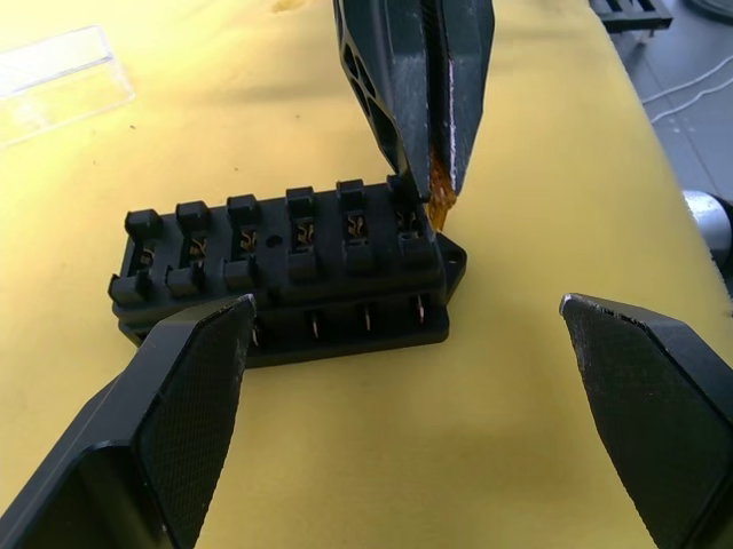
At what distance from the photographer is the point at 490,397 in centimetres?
12.5

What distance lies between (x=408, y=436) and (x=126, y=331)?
0.271ft

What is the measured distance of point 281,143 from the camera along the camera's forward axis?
0.194 metres

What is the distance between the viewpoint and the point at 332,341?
12.8 centimetres

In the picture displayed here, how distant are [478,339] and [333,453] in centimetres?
5.3

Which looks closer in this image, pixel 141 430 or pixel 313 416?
pixel 141 430

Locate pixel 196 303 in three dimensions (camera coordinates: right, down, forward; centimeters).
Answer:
(-4.5, 0.8, 12.0)

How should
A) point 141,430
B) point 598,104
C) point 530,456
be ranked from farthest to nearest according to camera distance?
point 598,104
point 530,456
point 141,430

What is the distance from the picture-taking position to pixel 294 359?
13.3 cm

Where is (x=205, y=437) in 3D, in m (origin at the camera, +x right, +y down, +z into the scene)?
(-0.026, 0.027, 0.074)

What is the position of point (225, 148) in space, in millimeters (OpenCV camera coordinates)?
(-60, -54, 196)

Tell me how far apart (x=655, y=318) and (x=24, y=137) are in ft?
0.845

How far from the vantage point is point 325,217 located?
13.3 centimetres

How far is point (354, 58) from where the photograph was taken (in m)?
0.109

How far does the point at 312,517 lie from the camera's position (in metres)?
0.111

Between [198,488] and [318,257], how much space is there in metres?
0.065

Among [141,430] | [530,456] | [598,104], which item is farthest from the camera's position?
[598,104]

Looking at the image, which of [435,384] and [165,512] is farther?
[435,384]

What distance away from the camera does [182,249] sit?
13.1cm

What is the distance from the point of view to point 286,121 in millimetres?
202

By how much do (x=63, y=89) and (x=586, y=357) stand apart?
10.43 inches

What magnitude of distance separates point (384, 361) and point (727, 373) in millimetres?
86

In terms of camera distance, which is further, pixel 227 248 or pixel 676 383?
pixel 227 248
